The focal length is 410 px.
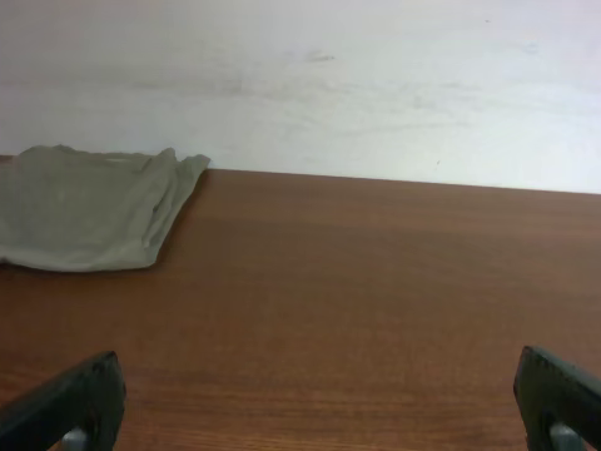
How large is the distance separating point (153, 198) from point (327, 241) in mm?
214

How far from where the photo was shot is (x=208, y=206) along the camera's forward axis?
1.765 feet

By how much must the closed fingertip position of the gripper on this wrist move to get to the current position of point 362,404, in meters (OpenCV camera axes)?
(0.040, 0.092, 0.188)

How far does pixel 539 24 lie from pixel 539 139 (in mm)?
156

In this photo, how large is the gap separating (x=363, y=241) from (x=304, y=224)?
0.076 m

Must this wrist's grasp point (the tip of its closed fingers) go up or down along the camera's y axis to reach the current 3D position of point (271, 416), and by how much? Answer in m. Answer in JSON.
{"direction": "down", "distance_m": 0.095}

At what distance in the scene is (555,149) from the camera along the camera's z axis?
57.6 centimetres

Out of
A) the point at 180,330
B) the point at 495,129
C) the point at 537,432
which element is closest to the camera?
the point at 537,432

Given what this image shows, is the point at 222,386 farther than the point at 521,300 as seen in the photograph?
No

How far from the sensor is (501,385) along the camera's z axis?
297 mm

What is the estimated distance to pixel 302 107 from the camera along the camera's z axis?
58.9cm

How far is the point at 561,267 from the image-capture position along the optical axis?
1.400ft

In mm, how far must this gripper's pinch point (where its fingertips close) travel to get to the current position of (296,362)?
232

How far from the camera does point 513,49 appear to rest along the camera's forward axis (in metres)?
0.518

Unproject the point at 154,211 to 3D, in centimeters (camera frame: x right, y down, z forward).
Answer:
(-17.0, -1.7, 48.4)

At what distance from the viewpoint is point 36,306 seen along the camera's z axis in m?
0.367

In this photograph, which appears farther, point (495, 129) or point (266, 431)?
point (495, 129)

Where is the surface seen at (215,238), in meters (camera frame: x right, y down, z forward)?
(-0.095, 0.015, 0.468)

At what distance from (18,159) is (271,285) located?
1.382 feet

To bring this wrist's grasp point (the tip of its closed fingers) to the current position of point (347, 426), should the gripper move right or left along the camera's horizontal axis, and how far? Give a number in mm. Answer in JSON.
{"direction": "right", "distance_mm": 27}

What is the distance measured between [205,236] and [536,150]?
485mm

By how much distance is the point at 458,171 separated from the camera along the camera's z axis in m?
0.609

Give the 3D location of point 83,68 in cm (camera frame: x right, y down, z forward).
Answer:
(-31.2, -22.6, 59.9)

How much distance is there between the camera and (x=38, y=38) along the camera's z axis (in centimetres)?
58.5

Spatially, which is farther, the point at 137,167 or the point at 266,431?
the point at 137,167

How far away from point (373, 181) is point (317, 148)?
3.89 inches

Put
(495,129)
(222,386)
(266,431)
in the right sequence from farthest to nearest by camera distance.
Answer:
(495,129) → (222,386) → (266,431)
